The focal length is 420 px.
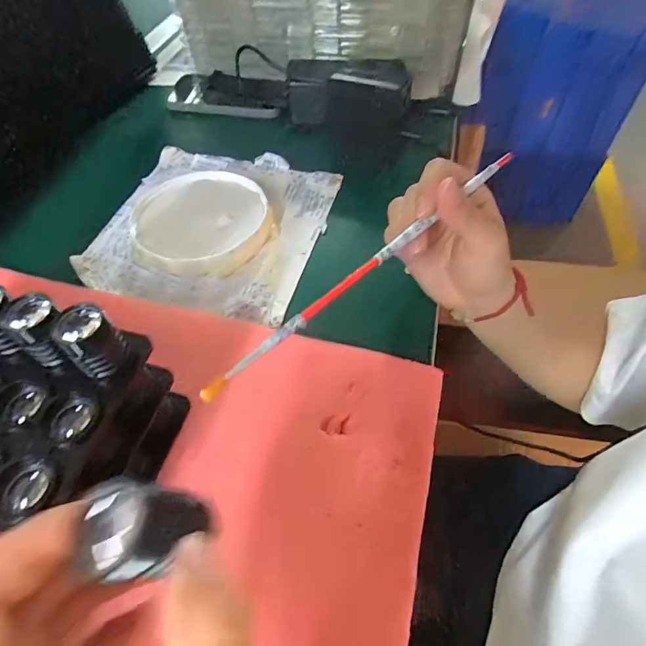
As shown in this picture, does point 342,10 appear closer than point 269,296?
No

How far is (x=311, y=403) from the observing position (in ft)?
0.871

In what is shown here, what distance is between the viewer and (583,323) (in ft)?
3.367

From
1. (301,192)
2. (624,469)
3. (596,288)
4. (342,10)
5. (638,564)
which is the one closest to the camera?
(638,564)

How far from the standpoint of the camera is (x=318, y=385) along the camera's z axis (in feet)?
0.881

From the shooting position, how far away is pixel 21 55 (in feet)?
1.521

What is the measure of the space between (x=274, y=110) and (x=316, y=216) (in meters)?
0.183

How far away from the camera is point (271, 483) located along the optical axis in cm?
25.0

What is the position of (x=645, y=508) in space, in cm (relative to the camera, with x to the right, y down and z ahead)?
(19.0, 10.9, 24.9)

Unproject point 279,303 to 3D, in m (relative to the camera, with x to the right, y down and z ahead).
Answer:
(-0.034, -0.015, 0.334)

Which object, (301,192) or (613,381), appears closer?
(613,381)

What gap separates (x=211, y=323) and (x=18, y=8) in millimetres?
402

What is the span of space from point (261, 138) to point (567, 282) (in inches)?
31.39

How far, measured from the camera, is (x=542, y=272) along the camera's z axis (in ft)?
3.271

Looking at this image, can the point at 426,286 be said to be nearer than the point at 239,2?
Yes

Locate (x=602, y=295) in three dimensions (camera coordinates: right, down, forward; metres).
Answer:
(0.660, -0.066, 0.999)

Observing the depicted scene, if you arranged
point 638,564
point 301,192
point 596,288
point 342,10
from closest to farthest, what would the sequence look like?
point 638,564 < point 301,192 < point 342,10 < point 596,288

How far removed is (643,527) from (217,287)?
32.3 centimetres

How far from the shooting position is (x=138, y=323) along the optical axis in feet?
1.079

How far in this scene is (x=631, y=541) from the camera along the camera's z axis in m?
0.248

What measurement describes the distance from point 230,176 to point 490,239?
25.2 centimetres

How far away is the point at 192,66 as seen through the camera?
56.3cm

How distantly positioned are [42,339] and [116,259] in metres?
0.187
